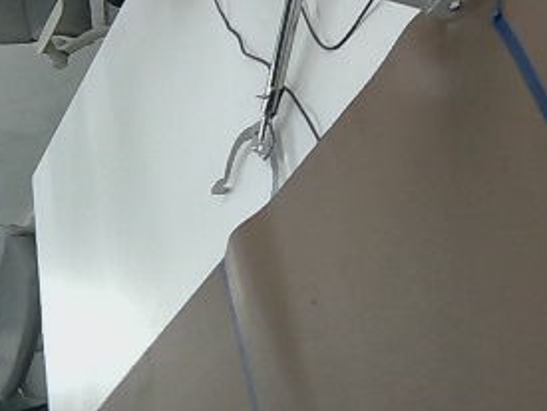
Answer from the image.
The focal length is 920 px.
* **camera depth of pixel (18, 18):** 2.45 meters
* **pixel (213, 0) z-depth:** 1.21 meters
* **distance pixel (116, 320) to pixel (18, 18):** 1.35 meters
* **pixel (372, 400) depth estimate:** 0.68 meters
* **depth of pixel (54, 203):** 1.69 meters
